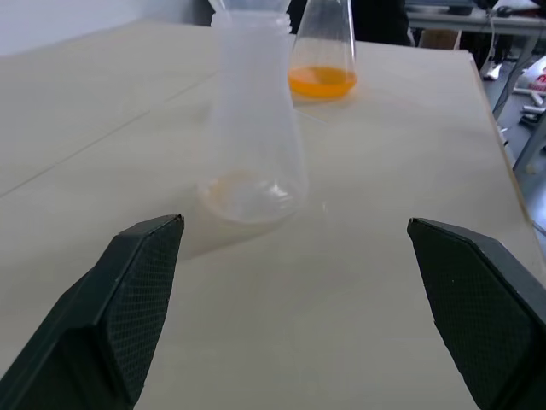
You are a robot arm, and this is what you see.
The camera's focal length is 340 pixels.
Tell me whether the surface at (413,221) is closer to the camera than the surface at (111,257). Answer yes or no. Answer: no
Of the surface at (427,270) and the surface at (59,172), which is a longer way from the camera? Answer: the surface at (59,172)
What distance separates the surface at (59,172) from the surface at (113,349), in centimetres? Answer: around 30.7 cm
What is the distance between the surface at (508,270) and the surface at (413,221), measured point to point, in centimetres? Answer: around 3.8 cm
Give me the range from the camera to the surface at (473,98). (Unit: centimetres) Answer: around 48.5 cm
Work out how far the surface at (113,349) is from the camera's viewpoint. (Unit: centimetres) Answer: around 5.9 cm
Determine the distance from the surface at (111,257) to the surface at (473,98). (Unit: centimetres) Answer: around 55.4 cm
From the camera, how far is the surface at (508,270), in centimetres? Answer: around 6.6 cm
